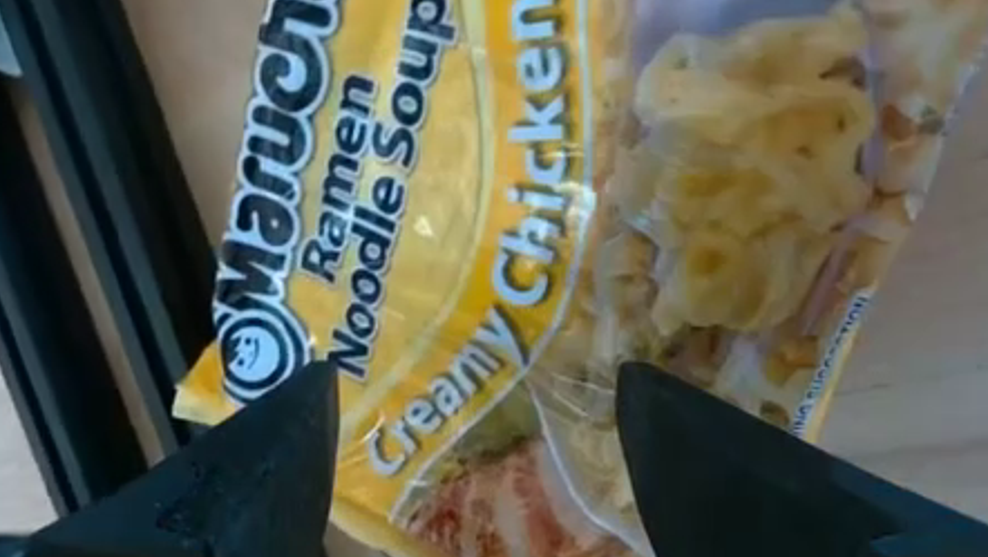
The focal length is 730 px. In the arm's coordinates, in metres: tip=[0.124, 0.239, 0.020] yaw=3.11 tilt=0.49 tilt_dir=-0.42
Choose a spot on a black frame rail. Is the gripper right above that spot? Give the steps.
Black frame rail: at (50, 235)
Where the gripper would land: (477, 388)
Gap right in the image: about -0.132 m
Gap up in the image: about 0.012 m
Image right, in the arm's axes = (cos(yaw), sin(yaw)) = (cos(3.11), sin(3.11)) = (-1.000, 0.032)
Image up, in the arm's axes = (-sin(yaw), cos(yaw)) = (-0.032, -1.000)
Move = gap right * image right + gap up * image up = -0.132 * (-1.000, 0.032) + 0.012 * (-0.032, -1.000) = (0.132, -0.016) m
Target = tip + move = (0.124, 0.239) + (0.132, -0.016) = (0.256, 0.223) m
Length of the move = sqrt(0.132^2 + (-0.016)^2) = 0.133 m
Lined up (within 0.02 m)? 0.133 >= 0.02, so no
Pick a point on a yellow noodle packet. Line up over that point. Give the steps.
Yellow noodle packet: at (584, 235)
Where the gripper would land: (477, 388)
Gap right in the image: about 0.015 m
Gap up in the image: about 0.024 m
Image right, in the arm's axes = (cos(yaw), sin(yaw)) = (cos(3.11), sin(3.11)) = (-1.000, 0.032)
Image up, in the arm's axes = (-sin(yaw), cos(yaw)) = (-0.032, -1.000)
Move = gap right * image right + gap up * image up = 0.015 * (-1.000, 0.032) + 0.024 * (-0.032, -1.000) = (-0.016, -0.024) m
Target = tip + move = (0.124, 0.239) + (-0.016, -0.024) = (0.108, 0.215) m
Length of the move = sqrt((-0.016)^2 + (-0.024)^2) = 0.029 m
Lined up to begin with (within 0.02 m)? 0.029 >= 0.02, so no
